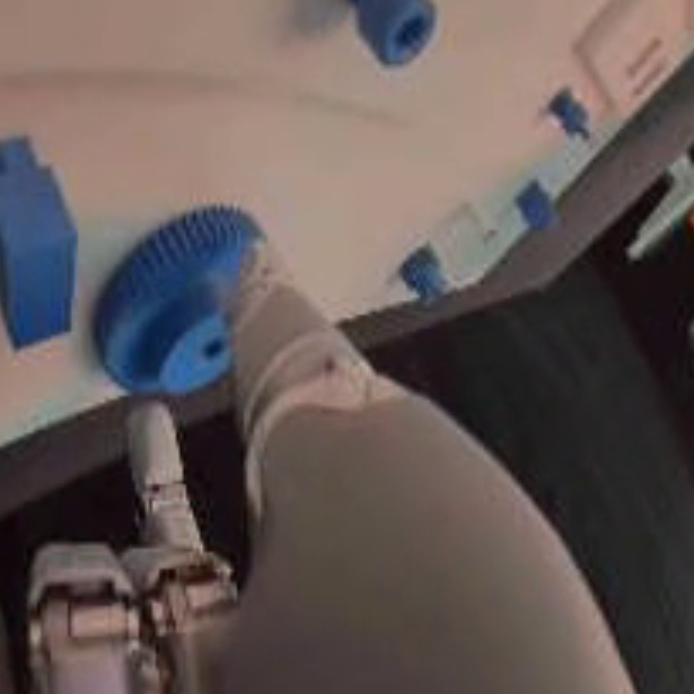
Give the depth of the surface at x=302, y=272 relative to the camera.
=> 18.5 centimeters.
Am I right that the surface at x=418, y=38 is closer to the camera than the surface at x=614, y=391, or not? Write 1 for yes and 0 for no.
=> 1
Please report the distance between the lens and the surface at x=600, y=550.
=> 113.1 centimeters.
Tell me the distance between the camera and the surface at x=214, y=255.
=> 11.9 centimeters.
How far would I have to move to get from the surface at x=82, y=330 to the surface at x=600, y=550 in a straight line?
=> 135.9 centimeters.
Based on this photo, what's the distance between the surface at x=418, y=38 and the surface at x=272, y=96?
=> 3.6 centimeters.
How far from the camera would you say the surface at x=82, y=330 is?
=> 11.8 centimeters.
